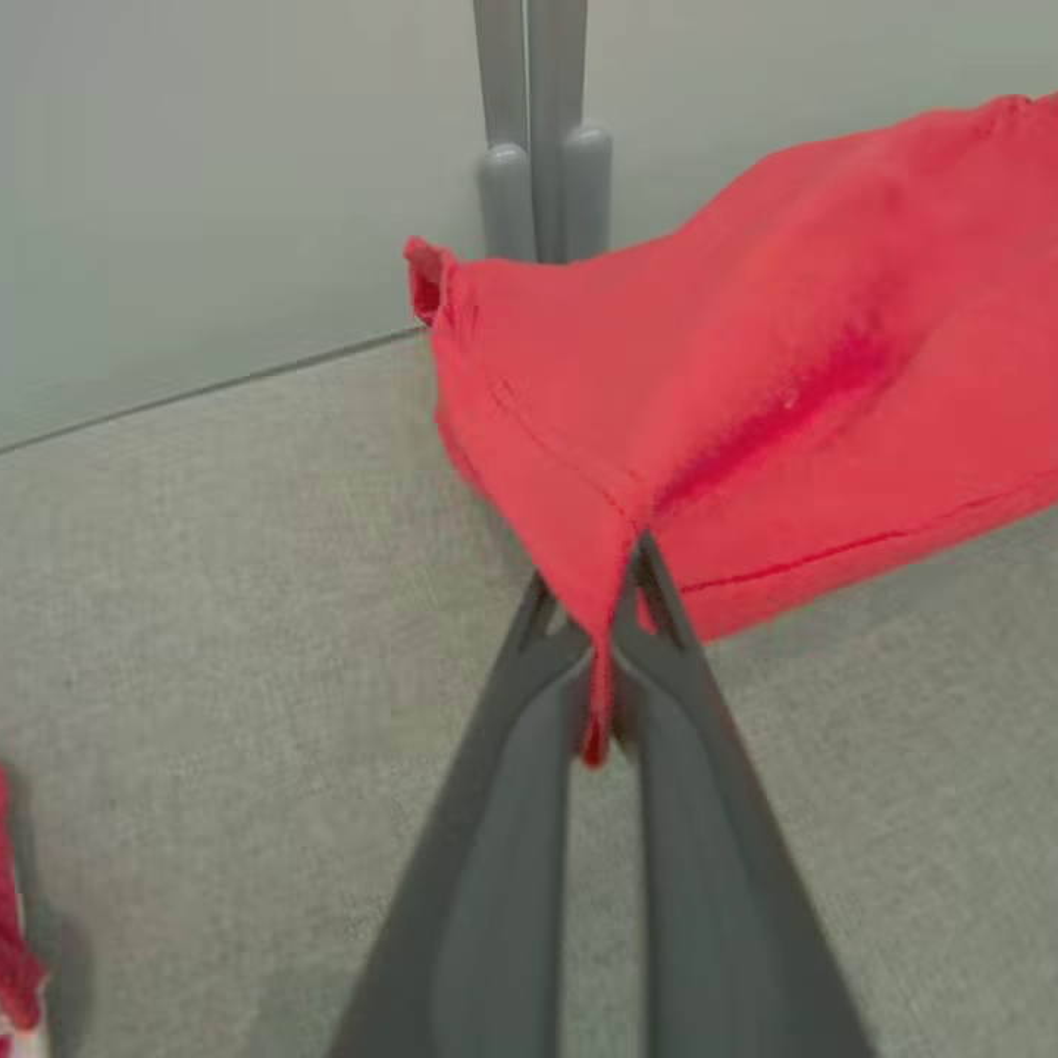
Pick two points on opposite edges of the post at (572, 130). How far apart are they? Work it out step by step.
Real size ≈ 5.2 cm
Opposite edges: (530, 131), (602, 130)
Size in pixels = √((602 - 530)² + (131 - 130)²) = 72 px
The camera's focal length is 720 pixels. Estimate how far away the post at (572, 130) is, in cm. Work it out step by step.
Distance = focal length · real size / size in pixels = 720 · 5.2 / 72 = 52.0 cm
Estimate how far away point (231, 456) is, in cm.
26.4
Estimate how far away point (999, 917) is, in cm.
18.7
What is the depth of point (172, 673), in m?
0.21
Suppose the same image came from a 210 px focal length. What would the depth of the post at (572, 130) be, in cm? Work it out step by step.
Distance = focal length · real size / size in pixels = 210 · 5.2 / 72 = 15.2 cm
